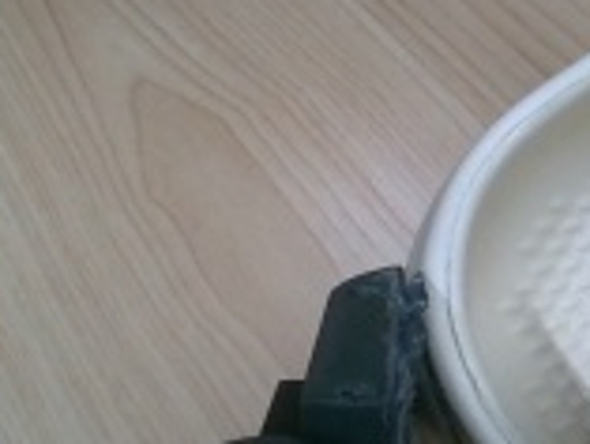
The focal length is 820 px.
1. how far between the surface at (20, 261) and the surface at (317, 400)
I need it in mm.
Close to 117mm.
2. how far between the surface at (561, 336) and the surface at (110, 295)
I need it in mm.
Close to 89mm.
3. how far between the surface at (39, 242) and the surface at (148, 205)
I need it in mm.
Close to 23mm.
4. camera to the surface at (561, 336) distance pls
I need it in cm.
12.3cm, roughly.
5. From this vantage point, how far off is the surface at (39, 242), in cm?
It's roughly 17.8cm from the lens.
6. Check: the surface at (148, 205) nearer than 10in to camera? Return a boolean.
true
